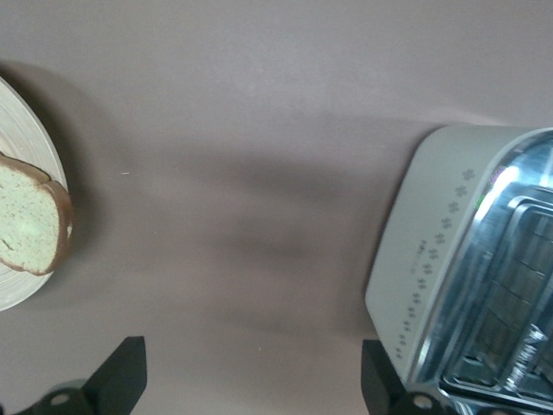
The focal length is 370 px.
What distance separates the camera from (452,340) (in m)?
0.264

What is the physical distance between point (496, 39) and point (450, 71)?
56 millimetres

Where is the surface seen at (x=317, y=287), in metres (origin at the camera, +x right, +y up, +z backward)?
(0.051, -0.099, -0.454)

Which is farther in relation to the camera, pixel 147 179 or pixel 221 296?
pixel 221 296

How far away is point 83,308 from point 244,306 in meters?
0.207

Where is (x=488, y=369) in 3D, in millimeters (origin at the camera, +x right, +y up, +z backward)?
(169, -129, -285)

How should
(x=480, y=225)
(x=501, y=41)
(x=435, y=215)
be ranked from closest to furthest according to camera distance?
1. (x=480, y=225)
2. (x=435, y=215)
3. (x=501, y=41)

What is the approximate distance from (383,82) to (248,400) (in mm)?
439

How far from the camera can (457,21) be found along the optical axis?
38.1cm

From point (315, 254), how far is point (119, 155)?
0.257 meters

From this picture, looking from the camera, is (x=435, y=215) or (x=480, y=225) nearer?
(x=480, y=225)

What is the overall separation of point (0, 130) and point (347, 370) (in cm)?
50.2

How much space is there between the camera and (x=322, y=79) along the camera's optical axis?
1.304 ft

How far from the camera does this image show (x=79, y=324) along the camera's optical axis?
1.556 feet

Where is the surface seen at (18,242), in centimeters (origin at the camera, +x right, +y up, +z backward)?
(-28.6, -3.9, -40.7)

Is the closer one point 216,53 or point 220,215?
point 216,53

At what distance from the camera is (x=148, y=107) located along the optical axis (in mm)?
409

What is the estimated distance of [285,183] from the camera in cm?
42.5

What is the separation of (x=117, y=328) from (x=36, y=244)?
0.147 m

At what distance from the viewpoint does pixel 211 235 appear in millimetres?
441

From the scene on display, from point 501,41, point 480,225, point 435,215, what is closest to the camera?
point 480,225

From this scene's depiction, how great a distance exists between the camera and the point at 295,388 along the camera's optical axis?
48.9 centimetres

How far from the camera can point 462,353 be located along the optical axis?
0.877ft
